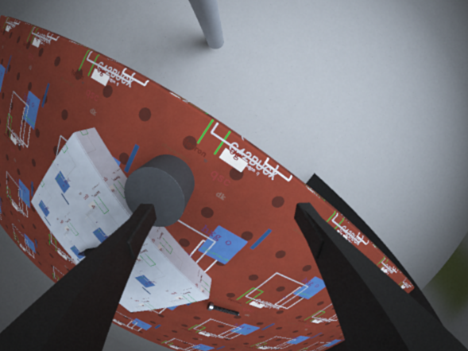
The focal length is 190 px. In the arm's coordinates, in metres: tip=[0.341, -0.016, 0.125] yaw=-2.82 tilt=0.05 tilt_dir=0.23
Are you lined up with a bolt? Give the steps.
Bolt: pixel (222, 309)
Spot straight below the gripper: (228, 172)
Offset right in the picture ≈ -0.009 m
Offset up in the picture ≈ -0.226 m
Picture right, in the arm's axes = (cos(yaw), sin(yaw)) = (cos(-2.82), sin(-2.82)) = (-0.949, -0.316)
Picture up, in the arm's axes = (-sin(yaw), cos(yaw)) = (0.316, -0.949)
Move = offset right × picture right + offset up × picture up = -0.009 × (-0.949, -0.316) + (-0.226) × (0.316, -0.949) = (-0.063, 0.217) m
New position = tip + move = (0.341, -0.016) + (-0.063, 0.217) = (0.278, 0.201) m
Length of the move = √((-0.063)² + 0.217²) = 0.226 m
Lined up (within 0.02 m)? 0.226 ≥ 0.02, so no
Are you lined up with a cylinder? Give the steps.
Cylinder: pixel (161, 188)
Spot straight below the gripper: (228, 172)
Offset right in the picture ≈ -0.052 m
Offset up in the picture ≈ 0.002 m
Picture right, in the arm's axes = (cos(yaw), sin(yaw)) = (cos(-2.82), sin(-2.82)) = (-0.949, -0.316)
Picture up, in the arm's axes = (-sin(yaw), cos(yaw)) = (0.316, -0.949)
Move = offset right × picture right + offset up × picture up = -0.052 × (-0.949, -0.316) + 0.002 × (0.316, -0.949) = (0.050, 0.015) m
New position = tip + move = (0.341, -0.016) + (0.050, 0.015) = (0.391, -0.001) m
Length of the move = √(0.050² + 0.015²) = 0.052 m
Lined up (within 0.02 m)? 0.052 ≥ 0.02, so no
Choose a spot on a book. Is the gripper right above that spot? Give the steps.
Book: pixel (98, 210)
Spot straight below the gripper: (228, 172)
Offset right in the picture ≈ -0.138 m
Offset up in the picture ≈ -0.030 m
Picture right, in the arm's axes = (cos(yaw), sin(yaw)) = (cos(-2.82), sin(-2.82)) = (-0.949, -0.316)
Picture up, in the arm's axes = (-sin(yaw), cos(yaw)) = (0.316, -0.949)
Move = offset right × picture right + offset up × picture up = -0.138 × (-0.949, -0.316) + (-0.030) × (0.316, -0.949) = (0.121, 0.072) m
New position = tip + move = (0.341, -0.016) + (0.121, 0.072) = (0.462, 0.056) m
Length of the move = √(0.121² + 0.072²) = 0.141 m
Lined up (within 0.02 m)? 0.141 ≥ 0.02, so no
